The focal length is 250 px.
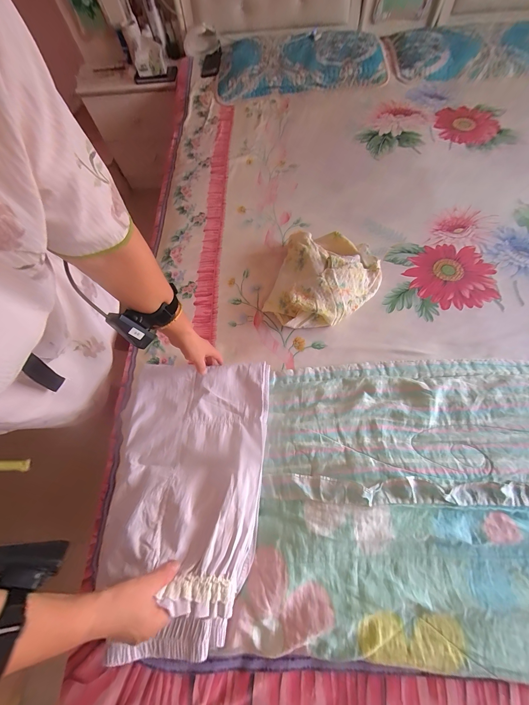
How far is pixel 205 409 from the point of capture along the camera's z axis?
0.529 metres

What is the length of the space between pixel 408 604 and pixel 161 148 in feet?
5.776

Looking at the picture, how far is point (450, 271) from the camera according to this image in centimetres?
68.8

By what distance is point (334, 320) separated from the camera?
60.8cm

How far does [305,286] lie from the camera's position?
24.33 inches

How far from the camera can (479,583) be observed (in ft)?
1.297

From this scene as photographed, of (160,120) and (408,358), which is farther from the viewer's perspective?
(160,120)

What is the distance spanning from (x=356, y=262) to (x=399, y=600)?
666 millimetres

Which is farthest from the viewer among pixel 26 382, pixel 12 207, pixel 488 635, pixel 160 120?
pixel 160 120

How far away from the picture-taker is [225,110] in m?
1.018

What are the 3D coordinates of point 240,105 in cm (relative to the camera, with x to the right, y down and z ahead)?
(-10.0, -101.7, 103.9)

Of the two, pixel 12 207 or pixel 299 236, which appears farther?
pixel 299 236

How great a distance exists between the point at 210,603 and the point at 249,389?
0.339 m

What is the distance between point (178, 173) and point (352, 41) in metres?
1.078

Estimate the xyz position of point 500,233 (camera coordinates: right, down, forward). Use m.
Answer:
(0.687, -0.348, 0.736)

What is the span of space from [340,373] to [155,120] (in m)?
1.454

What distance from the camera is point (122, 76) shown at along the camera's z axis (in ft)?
3.798

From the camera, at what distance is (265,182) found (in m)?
0.879

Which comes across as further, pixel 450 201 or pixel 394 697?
pixel 450 201

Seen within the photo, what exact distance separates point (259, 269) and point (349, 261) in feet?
0.811

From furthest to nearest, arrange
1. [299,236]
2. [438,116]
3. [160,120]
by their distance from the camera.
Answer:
[160,120]
[438,116]
[299,236]

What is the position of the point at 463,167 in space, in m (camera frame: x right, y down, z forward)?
(0.682, -0.633, 0.865)

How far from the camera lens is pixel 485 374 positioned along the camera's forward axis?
21.65 inches
